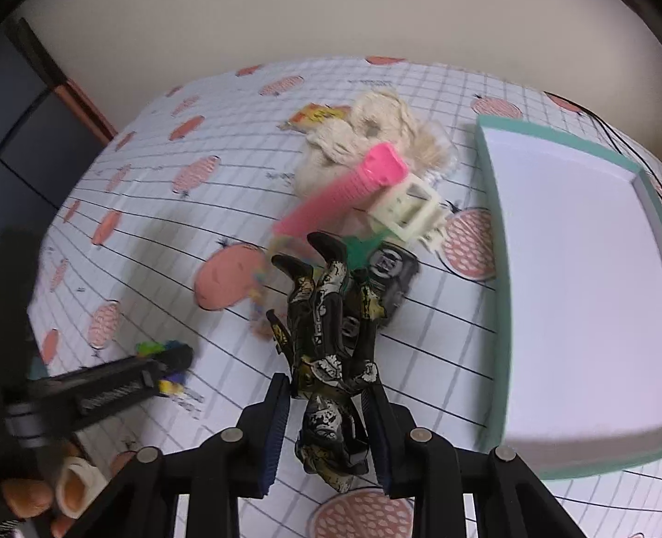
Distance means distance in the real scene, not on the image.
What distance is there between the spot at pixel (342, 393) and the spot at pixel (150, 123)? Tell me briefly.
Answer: Roughly 27.9in.
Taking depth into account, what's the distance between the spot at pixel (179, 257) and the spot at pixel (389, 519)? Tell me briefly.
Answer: Straight line: 11.0in.
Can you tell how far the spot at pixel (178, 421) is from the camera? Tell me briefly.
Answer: Around 6.9in.
